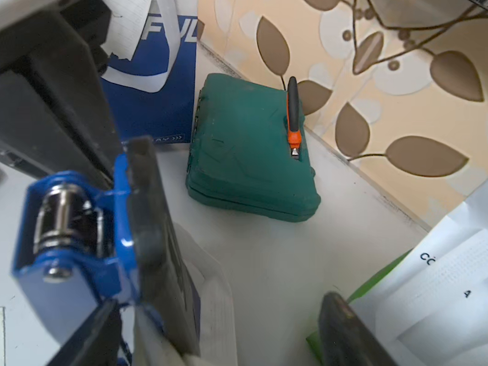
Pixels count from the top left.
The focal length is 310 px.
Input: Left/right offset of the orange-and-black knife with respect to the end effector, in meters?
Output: right by 0.127 m
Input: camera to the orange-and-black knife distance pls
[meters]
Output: 0.504 m
